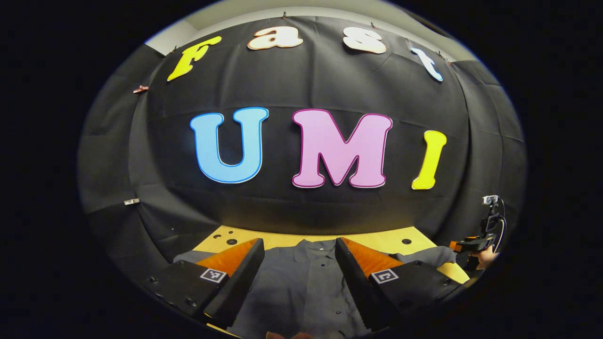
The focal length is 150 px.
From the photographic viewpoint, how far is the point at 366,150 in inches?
19.35

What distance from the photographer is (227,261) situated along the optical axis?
9.0 centimetres

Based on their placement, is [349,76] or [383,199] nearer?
[349,76]

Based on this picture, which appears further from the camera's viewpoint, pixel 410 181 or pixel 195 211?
pixel 195 211

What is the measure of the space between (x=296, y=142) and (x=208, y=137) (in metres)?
0.342

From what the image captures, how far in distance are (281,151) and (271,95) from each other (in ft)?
0.769

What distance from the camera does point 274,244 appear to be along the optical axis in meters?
0.590

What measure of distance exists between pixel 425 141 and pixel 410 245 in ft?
1.745

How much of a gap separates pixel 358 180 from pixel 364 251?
0.446m

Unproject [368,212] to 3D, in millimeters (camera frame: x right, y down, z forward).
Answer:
(288, 192, 583)

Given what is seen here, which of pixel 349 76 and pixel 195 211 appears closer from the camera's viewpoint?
pixel 349 76

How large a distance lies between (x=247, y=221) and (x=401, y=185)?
711 mm

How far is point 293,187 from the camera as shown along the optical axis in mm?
556

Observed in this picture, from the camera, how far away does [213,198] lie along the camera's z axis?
599mm

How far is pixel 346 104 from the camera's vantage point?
1.486 feet

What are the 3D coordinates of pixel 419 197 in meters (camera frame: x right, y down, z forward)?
(0.554, 0.129, 0.542)

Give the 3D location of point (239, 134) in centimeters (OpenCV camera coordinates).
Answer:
(-22.1, -15.8, 49.3)

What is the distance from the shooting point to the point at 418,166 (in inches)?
19.59

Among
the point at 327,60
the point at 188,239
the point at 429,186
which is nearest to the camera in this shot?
the point at 327,60

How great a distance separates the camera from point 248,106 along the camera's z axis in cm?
46.3

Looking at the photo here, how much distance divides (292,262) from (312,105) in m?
0.630

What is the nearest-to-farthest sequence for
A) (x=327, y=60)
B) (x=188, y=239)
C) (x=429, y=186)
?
(x=327, y=60) → (x=429, y=186) → (x=188, y=239)

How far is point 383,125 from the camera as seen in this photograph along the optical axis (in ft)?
1.515
